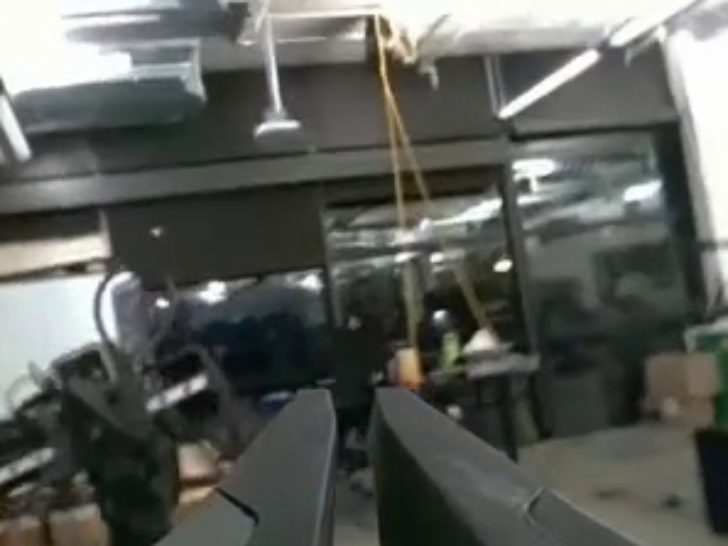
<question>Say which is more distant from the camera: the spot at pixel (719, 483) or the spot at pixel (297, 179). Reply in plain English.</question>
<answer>Depth comparison of the spot at pixel (719, 483) and the spot at pixel (297, 179): the farther is the spot at pixel (297, 179).</answer>
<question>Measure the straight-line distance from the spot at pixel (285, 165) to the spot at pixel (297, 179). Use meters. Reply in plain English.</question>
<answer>The distance separating the spot at pixel (285, 165) and the spot at pixel (297, 179) is roughly 0.12 m.</answer>
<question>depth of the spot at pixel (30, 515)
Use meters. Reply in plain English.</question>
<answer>The estimated depth of the spot at pixel (30, 515) from the camera is 1.58 m.</answer>
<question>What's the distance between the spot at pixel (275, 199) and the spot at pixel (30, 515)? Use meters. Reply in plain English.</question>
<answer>The spot at pixel (275, 199) and the spot at pixel (30, 515) sit about 3.44 m from each other.</answer>
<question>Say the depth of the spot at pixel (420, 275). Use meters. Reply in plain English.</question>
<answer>From where the picture was taken, the spot at pixel (420, 275) is about 5.04 m away.</answer>
